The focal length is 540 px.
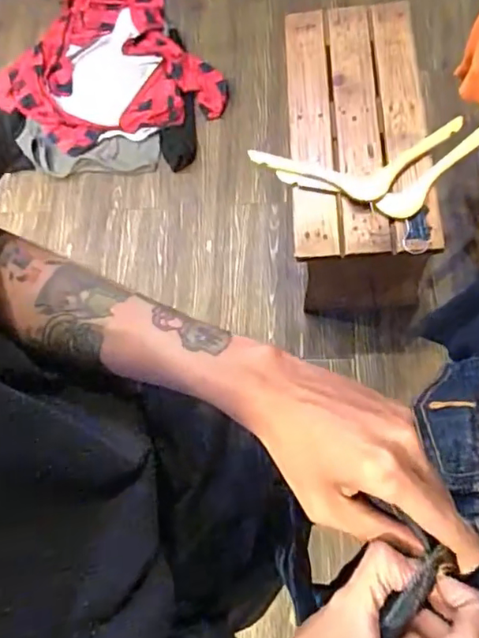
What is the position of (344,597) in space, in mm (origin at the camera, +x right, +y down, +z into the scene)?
(55, 144, 287)

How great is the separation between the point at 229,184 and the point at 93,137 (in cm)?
46.9

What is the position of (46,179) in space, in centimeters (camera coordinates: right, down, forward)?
(-60.5, -44.4, 170.2)

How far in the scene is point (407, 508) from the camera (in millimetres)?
275

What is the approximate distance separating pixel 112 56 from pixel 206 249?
745 millimetres

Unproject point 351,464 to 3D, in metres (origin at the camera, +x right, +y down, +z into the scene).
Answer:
(0.059, 0.075, 0.282)

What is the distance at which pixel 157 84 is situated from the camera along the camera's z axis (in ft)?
5.378

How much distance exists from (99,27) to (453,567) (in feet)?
6.561

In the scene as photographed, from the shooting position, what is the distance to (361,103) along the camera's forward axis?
1.056 metres

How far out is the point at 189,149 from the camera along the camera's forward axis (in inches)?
64.30

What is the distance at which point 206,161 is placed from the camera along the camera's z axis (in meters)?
1.617

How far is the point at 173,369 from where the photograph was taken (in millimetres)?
337

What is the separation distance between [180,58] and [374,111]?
85.5cm

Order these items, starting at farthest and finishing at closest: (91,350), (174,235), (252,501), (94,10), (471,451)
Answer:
(94,10), (174,235), (252,501), (91,350), (471,451)

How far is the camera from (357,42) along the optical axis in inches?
44.75

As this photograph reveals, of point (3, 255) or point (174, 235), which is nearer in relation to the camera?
point (3, 255)

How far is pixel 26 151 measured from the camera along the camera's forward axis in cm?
170.1

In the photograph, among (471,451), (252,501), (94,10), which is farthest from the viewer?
(94,10)

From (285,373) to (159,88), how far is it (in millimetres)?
1545

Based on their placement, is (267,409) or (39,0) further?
(39,0)

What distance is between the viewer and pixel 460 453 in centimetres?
31.5

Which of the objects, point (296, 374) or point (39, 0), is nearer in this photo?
point (296, 374)

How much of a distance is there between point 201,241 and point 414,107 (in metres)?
0.728
